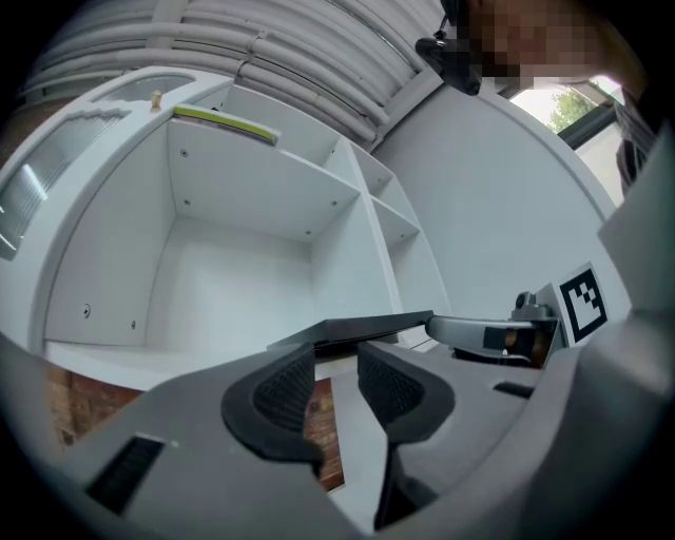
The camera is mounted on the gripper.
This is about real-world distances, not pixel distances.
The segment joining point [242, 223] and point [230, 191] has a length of 10 centimetres.
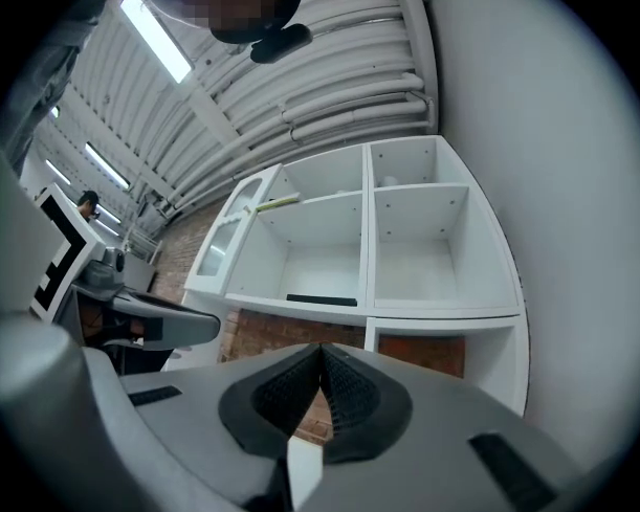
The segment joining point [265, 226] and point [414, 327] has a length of 58 centimetres.
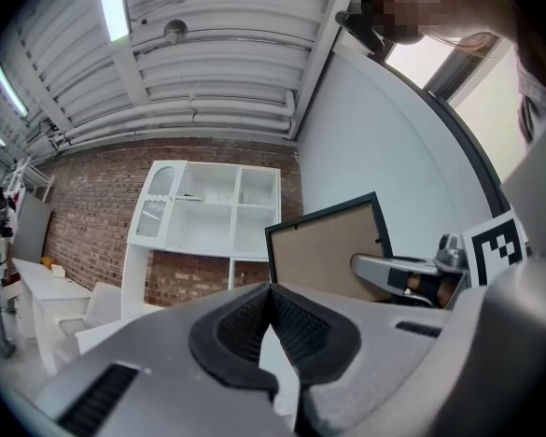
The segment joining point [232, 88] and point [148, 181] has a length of 130 centimetres.
